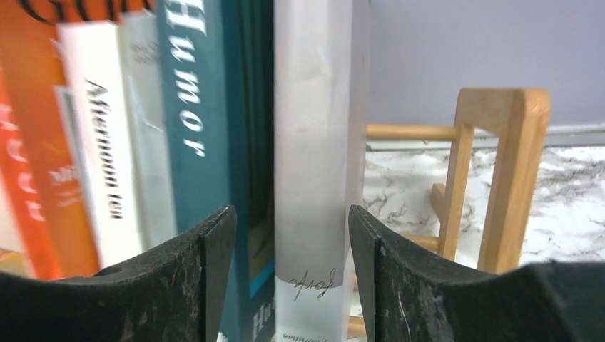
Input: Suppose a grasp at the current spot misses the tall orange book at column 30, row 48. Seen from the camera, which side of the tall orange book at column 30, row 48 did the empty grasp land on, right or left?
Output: Right
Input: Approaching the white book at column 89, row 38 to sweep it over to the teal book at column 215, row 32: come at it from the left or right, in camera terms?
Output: Left
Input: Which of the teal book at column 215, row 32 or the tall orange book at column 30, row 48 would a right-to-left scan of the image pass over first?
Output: The teal book
